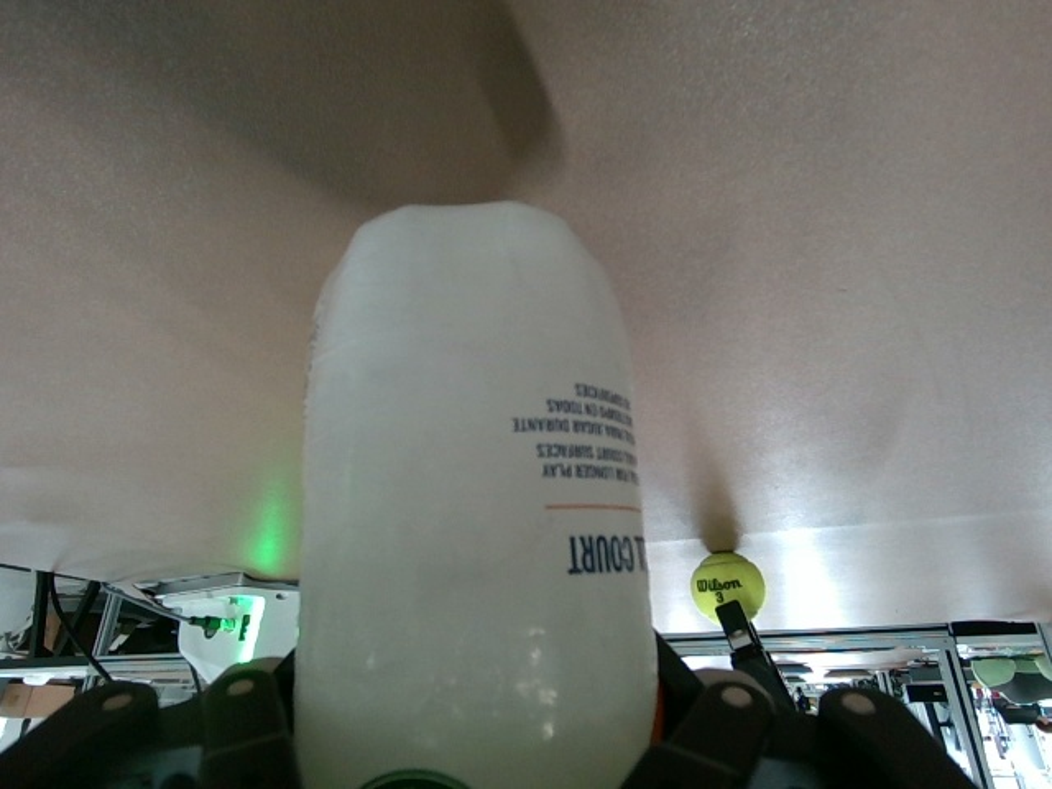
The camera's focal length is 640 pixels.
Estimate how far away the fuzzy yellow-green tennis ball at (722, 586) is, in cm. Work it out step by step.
Actual size ≈ 6.5 cm
Edges: (691, 590), (763, 583)
Apparent size = √((763 - 691)² + (590 - 583)²) = 72 px
Depth = focal length × actual size / apparent size = 640 × 6.5 / 72 = 57.8 cm
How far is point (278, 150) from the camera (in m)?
0.16
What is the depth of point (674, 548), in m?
0.57
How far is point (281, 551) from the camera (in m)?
0.58
